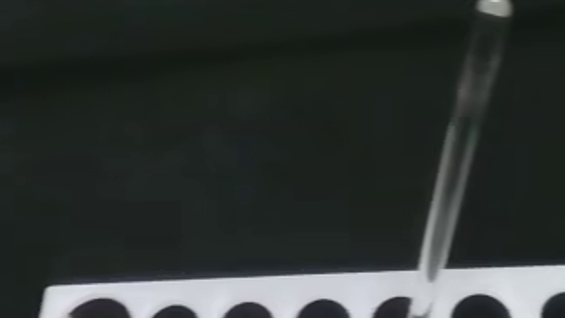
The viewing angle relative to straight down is 36°.
